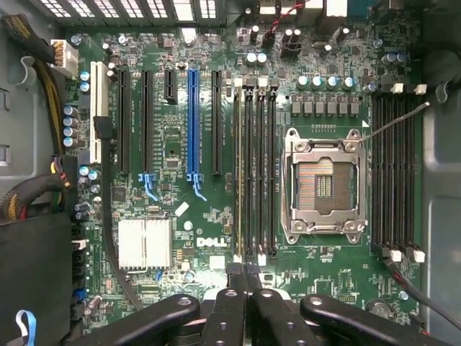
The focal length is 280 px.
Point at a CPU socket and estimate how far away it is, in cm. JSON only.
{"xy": [324, 171], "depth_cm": 25.1}
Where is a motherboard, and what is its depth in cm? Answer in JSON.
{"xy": [247, 161], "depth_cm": 25.1}
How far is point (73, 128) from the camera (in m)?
0.24
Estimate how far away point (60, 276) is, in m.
0.21
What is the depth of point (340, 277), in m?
0.26
